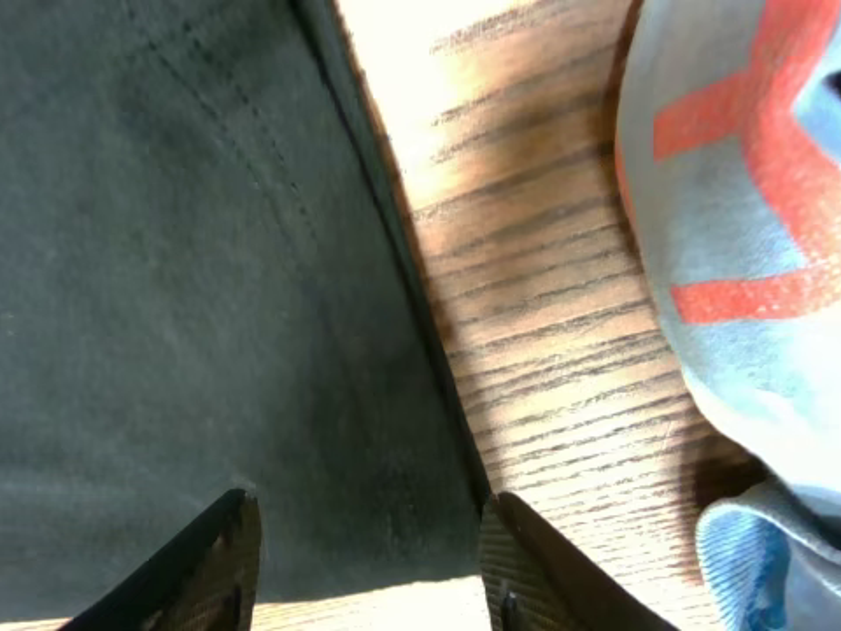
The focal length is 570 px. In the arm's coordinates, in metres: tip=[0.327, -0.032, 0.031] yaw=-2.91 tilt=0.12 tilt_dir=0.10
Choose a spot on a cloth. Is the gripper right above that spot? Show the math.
Cloth: pixel (777, 113)
Spot straight below the gripper: (389, 394)
Offset right in the image ≈ 0.043 m
Offset up in the image ≈ 0.066 m
Image right, in the arm's axes = (cos(yaw), sin(yaw)) = (cos(-2.91), sin(-2.91)) = (-0.973, -0.230)
Image up, in the arm's axes = (-sin(yaw), cos(yaw)) = (0.230, -0.973)
Move = offset right × image right + offset up × image up = 0.043 × (-0.973, -0.230) + 0.066 × (0.230, -0.973) = (-0.027, -0.074) m
New position = tip + move = (0.327, -0.032) + (-0.027, -0.074) = (0.300, -0.106) m
Distance to move = √((-0.027)² + (-0.074)²) = 0.079 m
Lined up (within 0.02 m)? 0.079 ≥ 0.02, so no
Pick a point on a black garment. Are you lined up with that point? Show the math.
Black garment: pixel (121, 333)
Spot straight below the gripper: (389, 394)
Offset right in the image ≈ -0.064 m
Offset up in the image ≈ 0.011 m
Image right, in the arm's axes = (cos(yaw), sin(yaw)) = (cos(-2.91), sin(-2.91)) = (-0.973, -0.230)
Image up, in the arm's axes = (-sin(yaw), cos(yaw)) = (0.230, -0.973)
Move = offset right × image right + offset up × image up = -0.064 × (-0.973, -0.230) + 0.011 × (0.230, -0.973) = (0.065, 0.004) m
New position = tip + move = (0.327, -0.032) + (0.065, 0.004) = (0.392, -0.028) m
Distance to move = √(0.065² + 0.004²) = 0.065 m
Lined up (within 0.02 m)? 0.065 ≥ 0.02, so no
